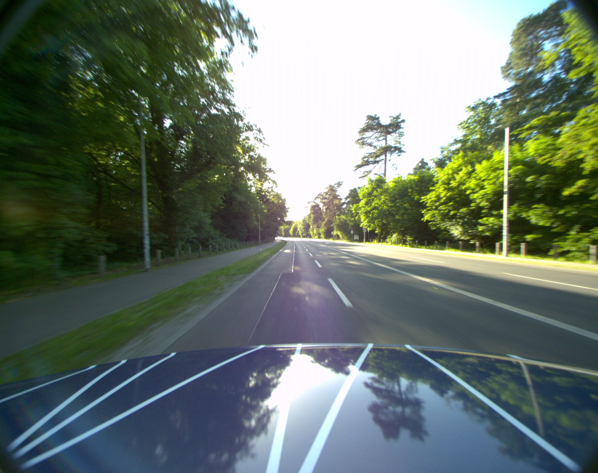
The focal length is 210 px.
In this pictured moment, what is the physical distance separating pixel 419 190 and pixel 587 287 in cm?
2494

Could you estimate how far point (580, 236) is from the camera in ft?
40.9

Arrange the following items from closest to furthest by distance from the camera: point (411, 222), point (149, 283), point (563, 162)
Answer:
point (149, 283), point (563, 162), point (411, 222)

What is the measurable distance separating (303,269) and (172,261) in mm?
9400

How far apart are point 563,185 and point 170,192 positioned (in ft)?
83.0

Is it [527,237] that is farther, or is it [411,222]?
[411,222]

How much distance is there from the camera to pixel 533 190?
1372 cm

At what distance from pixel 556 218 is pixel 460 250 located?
7291 mm

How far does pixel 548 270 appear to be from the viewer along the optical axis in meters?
8.71

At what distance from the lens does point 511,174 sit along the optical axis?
49.2ft

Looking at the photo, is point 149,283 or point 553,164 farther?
point 553,164

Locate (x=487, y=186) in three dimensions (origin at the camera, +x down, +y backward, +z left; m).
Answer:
(-4.13, -16.76, -14.93)

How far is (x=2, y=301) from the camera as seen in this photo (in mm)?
5569

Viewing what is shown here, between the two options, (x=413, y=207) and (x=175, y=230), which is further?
(x=413, y=207)

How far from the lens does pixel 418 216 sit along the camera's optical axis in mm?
26551

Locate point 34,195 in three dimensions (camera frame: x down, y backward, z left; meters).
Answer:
(-1.20, -5.75, 7.26)

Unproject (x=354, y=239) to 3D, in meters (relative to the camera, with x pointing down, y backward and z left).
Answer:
(0.17, -60.91, -15.66)

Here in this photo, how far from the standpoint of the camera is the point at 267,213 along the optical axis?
4739 centimetres

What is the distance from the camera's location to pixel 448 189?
1946 centimetres

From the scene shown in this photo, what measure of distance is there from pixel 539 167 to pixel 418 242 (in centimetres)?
1213

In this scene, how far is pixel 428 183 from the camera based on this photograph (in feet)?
92.0

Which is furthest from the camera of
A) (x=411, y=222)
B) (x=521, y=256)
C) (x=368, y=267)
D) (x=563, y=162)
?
(x=411, y=222)

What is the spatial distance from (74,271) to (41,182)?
17.6ft
